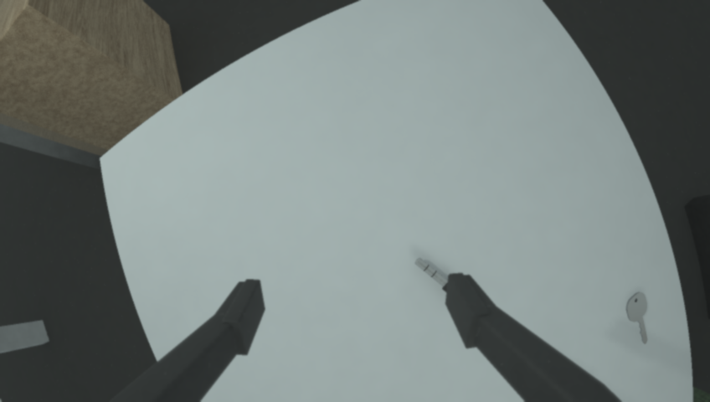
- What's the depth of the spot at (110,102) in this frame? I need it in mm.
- The spot at (110,102) sits about 1053 mm away.
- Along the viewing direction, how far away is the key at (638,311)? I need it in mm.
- Maybe 210 mm.
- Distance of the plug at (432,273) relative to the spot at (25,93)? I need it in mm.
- Just about 1414 mm.
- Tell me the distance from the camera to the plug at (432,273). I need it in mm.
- Maybe 237 mm.
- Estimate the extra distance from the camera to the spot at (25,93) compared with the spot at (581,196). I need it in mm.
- By about 465 mm.
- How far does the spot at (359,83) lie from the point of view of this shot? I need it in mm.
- It's roughly 270 mm from the lens.
